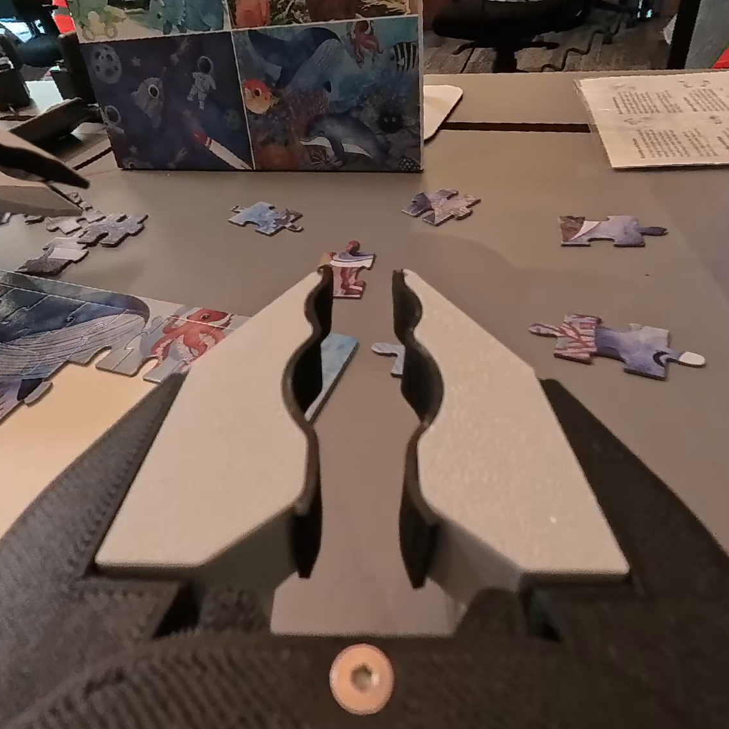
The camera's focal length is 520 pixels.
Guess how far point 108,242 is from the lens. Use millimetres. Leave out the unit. 382
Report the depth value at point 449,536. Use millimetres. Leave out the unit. 71
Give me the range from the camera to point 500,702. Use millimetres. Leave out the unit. 51
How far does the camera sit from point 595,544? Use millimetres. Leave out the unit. 68
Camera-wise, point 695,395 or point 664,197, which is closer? point 695,395
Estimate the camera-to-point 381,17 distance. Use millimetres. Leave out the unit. 351
